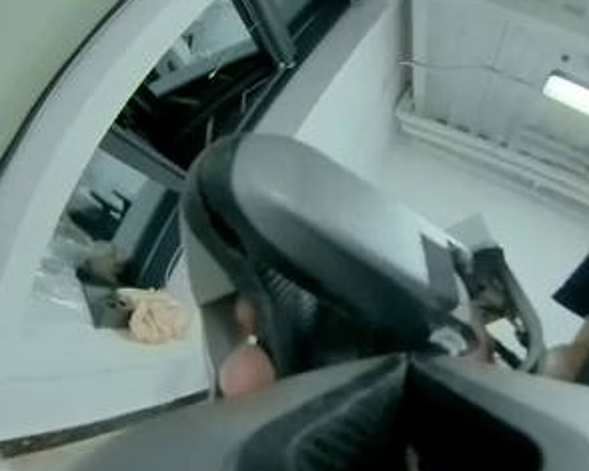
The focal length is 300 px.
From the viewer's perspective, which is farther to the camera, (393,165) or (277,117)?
(393,165)

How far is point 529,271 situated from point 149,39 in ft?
8.90

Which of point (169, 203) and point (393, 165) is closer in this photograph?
point (169, 203)

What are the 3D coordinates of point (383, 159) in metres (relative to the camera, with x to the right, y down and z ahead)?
(0.792, -0.701, 2.596)

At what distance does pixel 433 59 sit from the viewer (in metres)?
1.82

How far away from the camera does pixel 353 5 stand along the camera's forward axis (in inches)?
55.95

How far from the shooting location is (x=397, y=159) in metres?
2.55

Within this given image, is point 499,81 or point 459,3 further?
point 499,81

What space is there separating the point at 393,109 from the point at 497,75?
0.88m

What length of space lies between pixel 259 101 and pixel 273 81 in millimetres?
126

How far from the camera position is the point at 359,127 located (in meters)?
1.87

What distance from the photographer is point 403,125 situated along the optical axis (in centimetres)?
232.6

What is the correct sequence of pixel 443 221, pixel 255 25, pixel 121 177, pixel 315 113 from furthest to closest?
pixel 443 221, pixel 121 177, pixel 315 113, pixel 255 25

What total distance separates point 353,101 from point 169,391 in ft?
5.76

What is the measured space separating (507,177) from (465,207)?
484mm

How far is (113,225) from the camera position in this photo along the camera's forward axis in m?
1.71

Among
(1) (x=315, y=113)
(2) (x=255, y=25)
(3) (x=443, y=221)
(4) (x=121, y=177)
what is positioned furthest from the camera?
(3) (x=443, y=221)

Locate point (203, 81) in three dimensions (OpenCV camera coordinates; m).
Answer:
(-0.517, -0.793, 1.522)

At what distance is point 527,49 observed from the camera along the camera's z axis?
1.23 metres

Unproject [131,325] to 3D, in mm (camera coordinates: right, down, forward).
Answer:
(-609, 328, 1106)

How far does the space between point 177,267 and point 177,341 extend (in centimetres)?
31.8

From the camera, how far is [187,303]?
4.340 ft

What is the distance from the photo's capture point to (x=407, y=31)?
165.4 cm
